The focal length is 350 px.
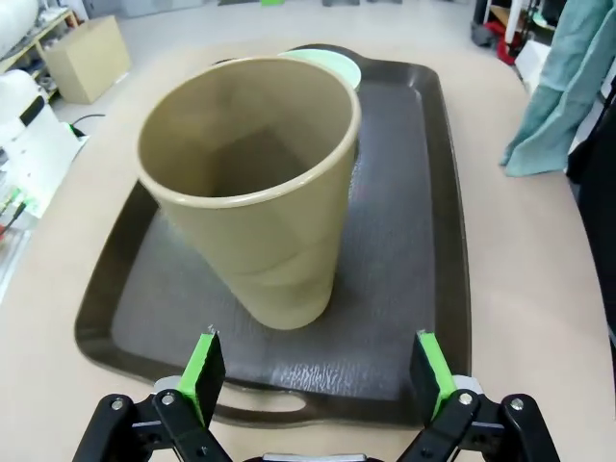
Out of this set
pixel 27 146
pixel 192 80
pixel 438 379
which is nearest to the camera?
pixel 438 379

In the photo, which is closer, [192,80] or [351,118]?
[351,118]

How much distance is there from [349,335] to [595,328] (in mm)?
211

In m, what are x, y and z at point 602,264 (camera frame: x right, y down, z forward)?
(0.273, 0.023, 0.249)

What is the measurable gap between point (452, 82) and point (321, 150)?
0.328 metres

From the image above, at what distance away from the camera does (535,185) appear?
30.1 cm

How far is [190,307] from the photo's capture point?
0.254 metres

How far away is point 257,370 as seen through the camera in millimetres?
226

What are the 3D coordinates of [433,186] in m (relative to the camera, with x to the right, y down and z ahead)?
(0.108, -0.048, 0.298)

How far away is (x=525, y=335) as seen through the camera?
22.4cm

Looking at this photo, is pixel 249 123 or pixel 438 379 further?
pixel 249 123

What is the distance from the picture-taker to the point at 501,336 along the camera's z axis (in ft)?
0.742

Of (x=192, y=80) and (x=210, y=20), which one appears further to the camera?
(x=210, y=20)

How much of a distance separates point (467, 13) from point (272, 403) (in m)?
3.422

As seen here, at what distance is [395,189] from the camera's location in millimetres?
303

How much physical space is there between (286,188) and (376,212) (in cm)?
19.8

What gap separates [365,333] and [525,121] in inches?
9.69

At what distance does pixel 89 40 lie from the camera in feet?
5.870

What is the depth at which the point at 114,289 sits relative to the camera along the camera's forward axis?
259 millimetres

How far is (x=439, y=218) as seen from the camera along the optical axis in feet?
0.908

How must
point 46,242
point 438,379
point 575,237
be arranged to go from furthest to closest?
1. point 46,242
2. point 575,237
3. point 438,379

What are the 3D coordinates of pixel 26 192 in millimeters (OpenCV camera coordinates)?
(-501, -82, 461)

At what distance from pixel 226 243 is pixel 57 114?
2.973m
